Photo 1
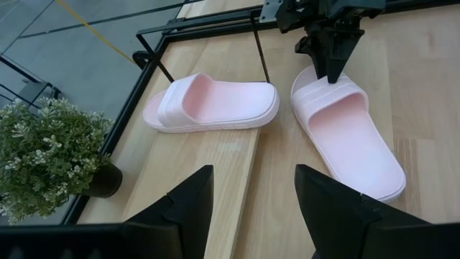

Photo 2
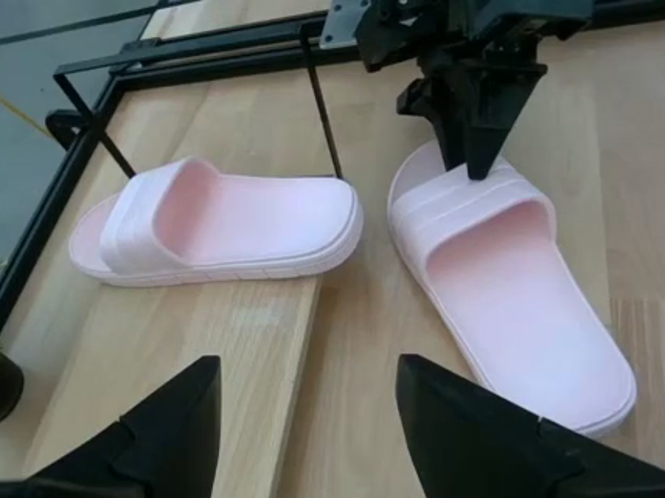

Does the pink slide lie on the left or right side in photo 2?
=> right
